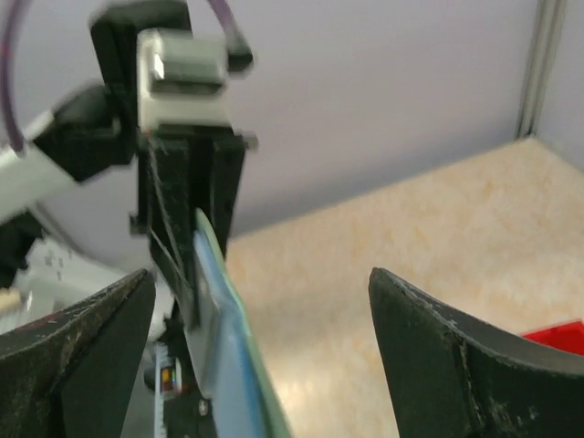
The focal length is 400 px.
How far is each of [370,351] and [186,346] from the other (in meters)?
0.27

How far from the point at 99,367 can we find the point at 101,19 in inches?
10.60

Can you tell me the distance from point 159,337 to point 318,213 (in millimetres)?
429

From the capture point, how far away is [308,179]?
0.85 m

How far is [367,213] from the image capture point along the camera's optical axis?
81.0cm

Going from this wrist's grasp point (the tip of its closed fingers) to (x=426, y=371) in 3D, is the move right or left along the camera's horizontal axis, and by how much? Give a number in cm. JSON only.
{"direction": "right", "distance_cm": 4.4}

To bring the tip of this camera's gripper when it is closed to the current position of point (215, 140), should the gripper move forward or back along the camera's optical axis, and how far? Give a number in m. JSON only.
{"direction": "forward", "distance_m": 0.099}

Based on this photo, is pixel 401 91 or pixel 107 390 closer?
pixel 107 390

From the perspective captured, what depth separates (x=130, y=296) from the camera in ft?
0.39

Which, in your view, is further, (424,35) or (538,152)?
(538,152)

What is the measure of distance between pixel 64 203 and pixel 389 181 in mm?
688

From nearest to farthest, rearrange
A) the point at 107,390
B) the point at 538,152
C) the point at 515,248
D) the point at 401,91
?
the point at 107,390 → the point at 515,248 → the point at 401,91 → the point at 538,152

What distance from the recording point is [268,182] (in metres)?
0.84

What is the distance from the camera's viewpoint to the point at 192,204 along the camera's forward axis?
260 millimetres

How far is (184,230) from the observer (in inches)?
9.81

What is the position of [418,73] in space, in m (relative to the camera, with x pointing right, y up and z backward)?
(0.237, 0.275, -0.756)

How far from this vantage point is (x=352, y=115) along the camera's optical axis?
0.78 metres

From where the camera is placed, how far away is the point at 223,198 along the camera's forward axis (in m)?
0.26

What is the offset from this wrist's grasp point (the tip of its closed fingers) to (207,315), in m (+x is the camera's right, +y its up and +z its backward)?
(-0.037, -0.034, -0.076)

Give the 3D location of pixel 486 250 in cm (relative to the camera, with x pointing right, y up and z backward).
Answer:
(33.1, -5.4, -68.6)

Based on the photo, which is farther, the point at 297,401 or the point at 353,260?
the point at 353,260

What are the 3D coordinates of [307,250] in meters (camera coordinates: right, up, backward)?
(0.030, -0.061, -0.777)

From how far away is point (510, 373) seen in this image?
0.214ft

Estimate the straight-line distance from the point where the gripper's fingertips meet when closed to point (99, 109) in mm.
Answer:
247

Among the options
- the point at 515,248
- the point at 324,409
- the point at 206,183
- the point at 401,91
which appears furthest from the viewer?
the point at 401,91

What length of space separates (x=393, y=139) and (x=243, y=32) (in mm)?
378

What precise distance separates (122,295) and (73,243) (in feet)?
2.71
